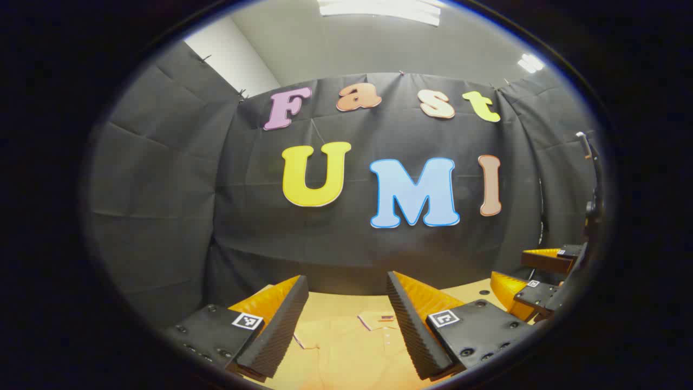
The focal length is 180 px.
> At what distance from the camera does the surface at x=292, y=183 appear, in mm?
867mm
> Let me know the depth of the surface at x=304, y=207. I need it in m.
0.834m
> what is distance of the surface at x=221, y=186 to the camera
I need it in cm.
97.2cm
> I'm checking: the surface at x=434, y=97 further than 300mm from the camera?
Yes
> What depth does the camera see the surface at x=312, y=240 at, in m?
0.804m
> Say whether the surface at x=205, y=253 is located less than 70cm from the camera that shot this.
No
